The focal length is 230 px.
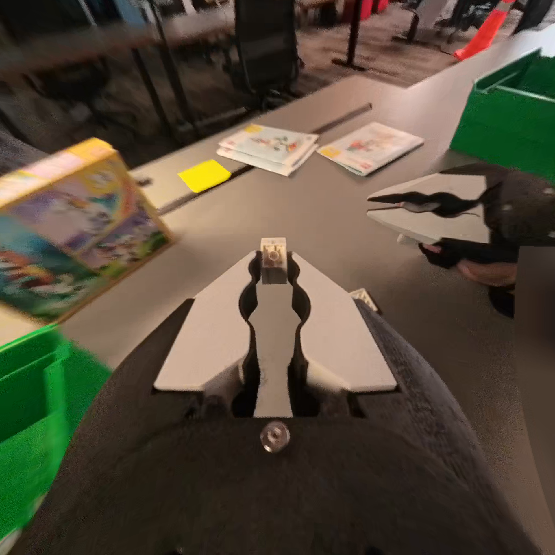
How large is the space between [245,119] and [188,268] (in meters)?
2.43

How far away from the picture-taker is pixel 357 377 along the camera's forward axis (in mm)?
66

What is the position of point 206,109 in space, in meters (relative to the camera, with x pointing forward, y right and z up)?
(2.494, -0.757, 1.794)

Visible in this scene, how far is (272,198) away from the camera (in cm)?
40.4

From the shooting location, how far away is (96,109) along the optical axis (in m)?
2.11

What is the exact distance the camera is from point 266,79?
180.6 cm

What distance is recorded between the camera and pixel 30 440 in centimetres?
22.5

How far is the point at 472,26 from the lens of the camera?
131.40 inches

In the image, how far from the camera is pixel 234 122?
2.21m

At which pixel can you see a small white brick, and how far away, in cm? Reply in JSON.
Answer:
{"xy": [272, 264], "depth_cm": 14.0}

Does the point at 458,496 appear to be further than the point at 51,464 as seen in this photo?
No

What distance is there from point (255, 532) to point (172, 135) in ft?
8.90

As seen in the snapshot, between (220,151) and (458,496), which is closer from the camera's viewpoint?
(458,496)

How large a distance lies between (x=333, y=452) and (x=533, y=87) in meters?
0.74

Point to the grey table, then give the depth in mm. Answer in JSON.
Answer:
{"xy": [300, 204], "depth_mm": 388}

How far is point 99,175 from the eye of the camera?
24.3 centimetres

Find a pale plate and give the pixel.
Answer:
(364,297)

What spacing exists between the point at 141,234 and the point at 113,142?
256.3cm

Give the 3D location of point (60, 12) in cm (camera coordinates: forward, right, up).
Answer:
(184.1, -171.3, 209.2)

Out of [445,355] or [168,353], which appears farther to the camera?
[445,355]
